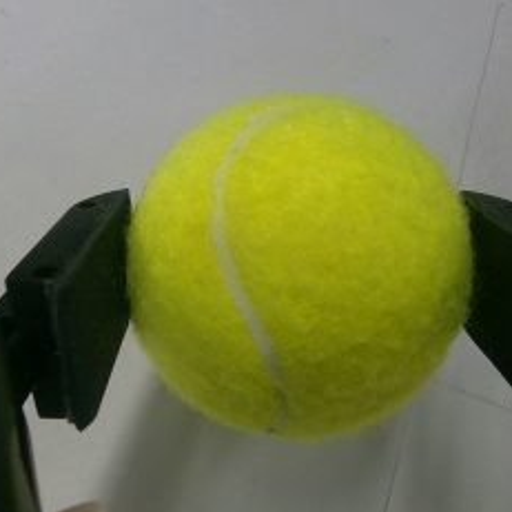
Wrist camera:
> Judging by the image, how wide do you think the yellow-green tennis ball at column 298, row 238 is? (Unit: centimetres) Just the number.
6.5
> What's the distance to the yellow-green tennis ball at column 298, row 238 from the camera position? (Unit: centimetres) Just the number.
7.8
